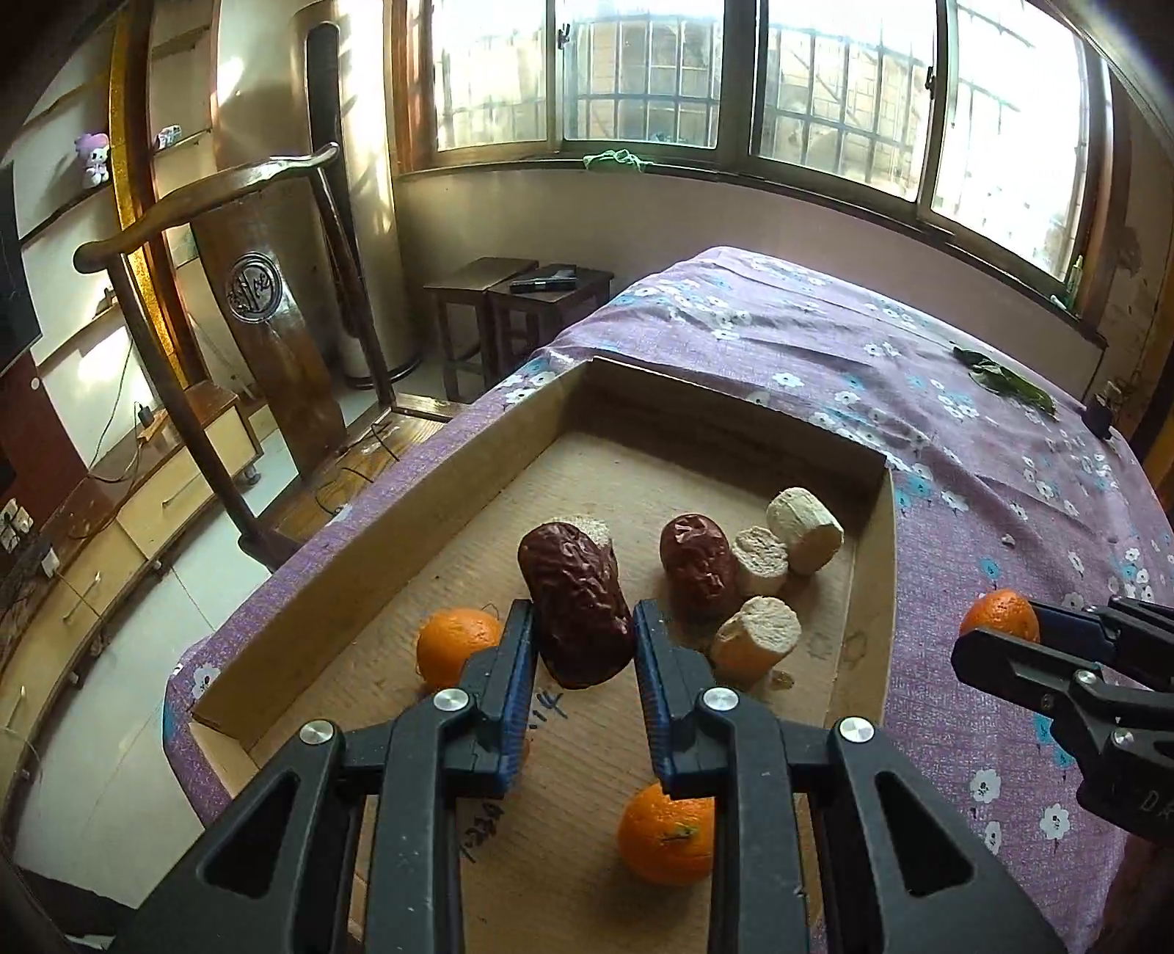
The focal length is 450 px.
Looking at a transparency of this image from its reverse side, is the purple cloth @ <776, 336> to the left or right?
left
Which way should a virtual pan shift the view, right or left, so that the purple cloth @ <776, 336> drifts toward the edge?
left
